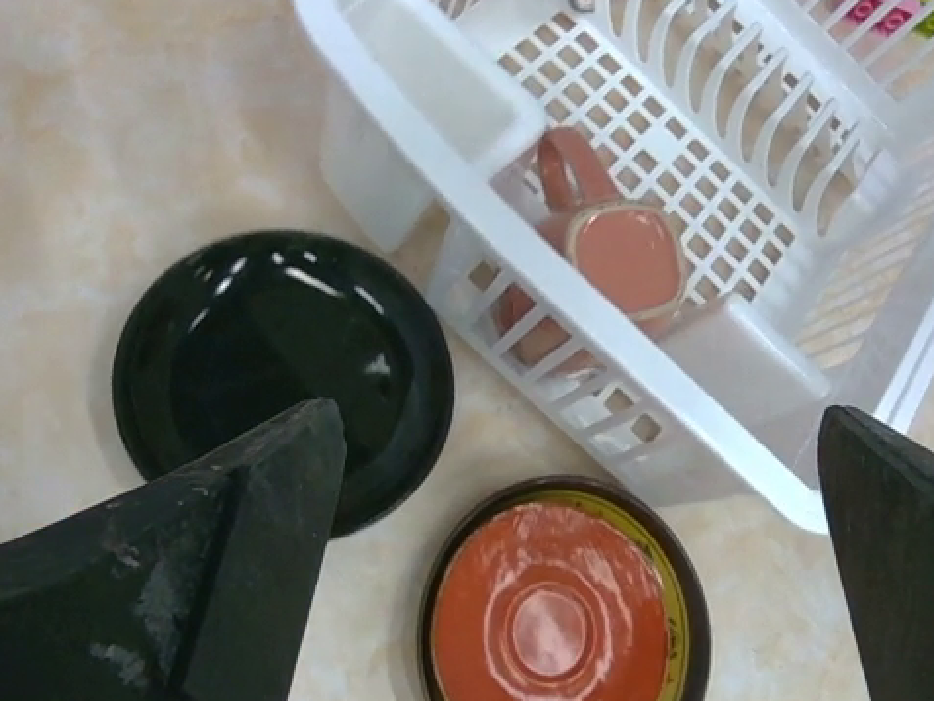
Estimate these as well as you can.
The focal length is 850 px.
[request] Is your hand currently to the left of the black plate at pixel (279,367)?
[reply] No.
[request] Which horizontal direction does the red plate at pixel (560,635) take toward the black plate at pixel (279,367) in this image, right or left?
[reply] left
[request] Would the gripper fingertips undershoot the red plate at pixel (560,635) given a forward move of 4 in?
[reply] No.
